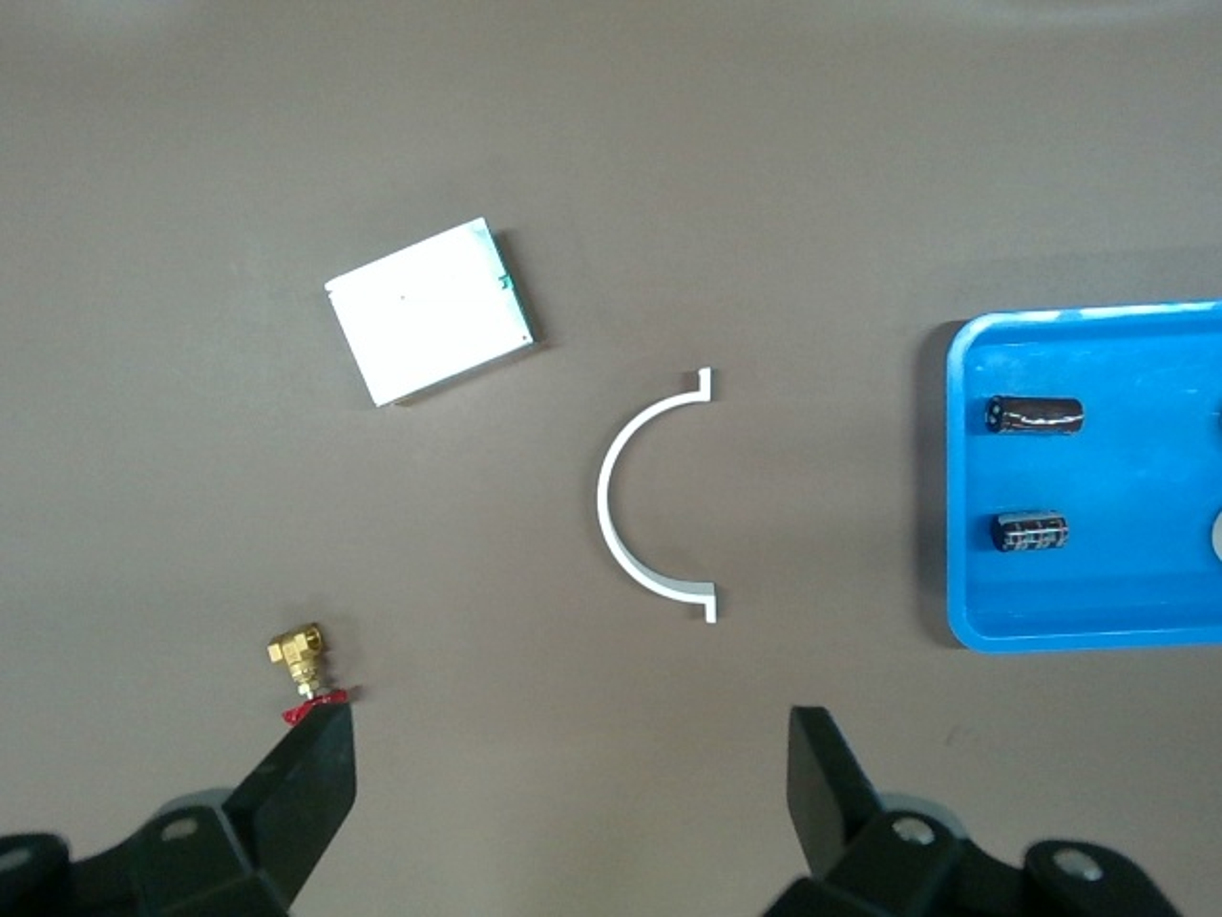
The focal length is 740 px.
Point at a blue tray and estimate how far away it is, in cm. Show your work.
Location: (1135, 478)
Edges: (1084, 310), (1084, 646)
Size in the image = 646 - 310 = 336 px
Actual size ≈ 25.8 cm
Depth = focal length · actual size / size in the image = 740 · 25.8 / 336 = 56.8 cm
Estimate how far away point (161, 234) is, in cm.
58.4
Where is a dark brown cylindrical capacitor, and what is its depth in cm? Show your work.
Location: (1007, 415)
Edges: (986, 413), (1083, 416)
Size in the image = √((1083 - 986)² + (416 - 413)²) = 97 px
Actual size ≈ 7.0 cm
Depth = focal length · actual size / size in the image = 740 · 7.0 / 97 = 53.4 cm
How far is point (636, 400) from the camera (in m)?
0.590
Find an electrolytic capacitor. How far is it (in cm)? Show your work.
Location: (1041, 530)
Edges: (991, 533), (1067, 528)
Size in the image = √((1067 - 991)² + (533 - 528)²) = 76 px
Actual size ≈ 5.5 cm
Depth = focal length · actual size / size in the image = 740 · 5.5 / 76 = 53.6 cm
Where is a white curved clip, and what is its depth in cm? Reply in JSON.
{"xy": [701, 593], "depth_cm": 58.8}
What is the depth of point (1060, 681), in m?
0.609
